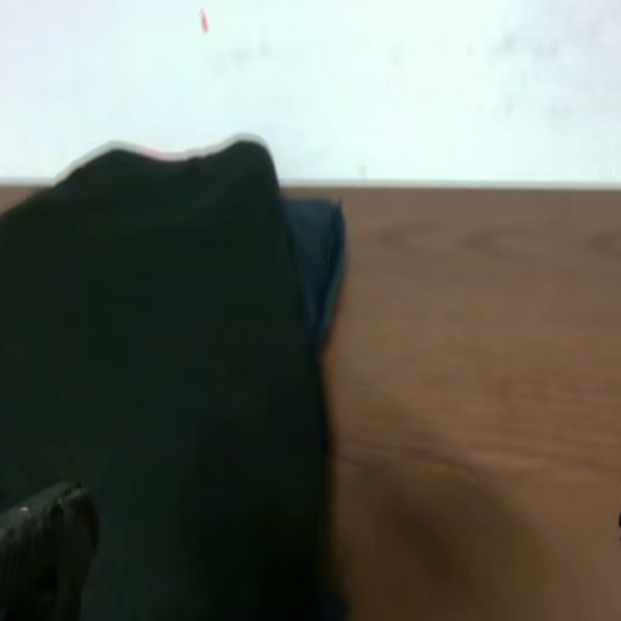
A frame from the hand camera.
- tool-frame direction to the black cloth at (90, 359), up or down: down
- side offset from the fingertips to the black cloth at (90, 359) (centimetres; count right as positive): -15
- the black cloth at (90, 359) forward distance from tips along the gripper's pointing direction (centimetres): 20
